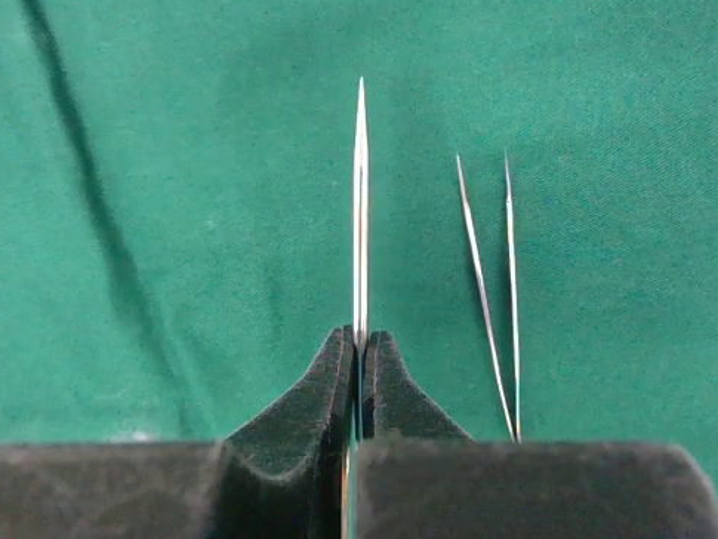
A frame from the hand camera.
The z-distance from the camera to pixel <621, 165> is 14.1cm.
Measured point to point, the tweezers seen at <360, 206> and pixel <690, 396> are 11.1cm apart.
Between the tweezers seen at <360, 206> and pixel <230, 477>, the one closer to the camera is pixel <230, 477>.
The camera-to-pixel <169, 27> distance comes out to 14.7cm.
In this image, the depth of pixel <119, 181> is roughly 16.8cm.
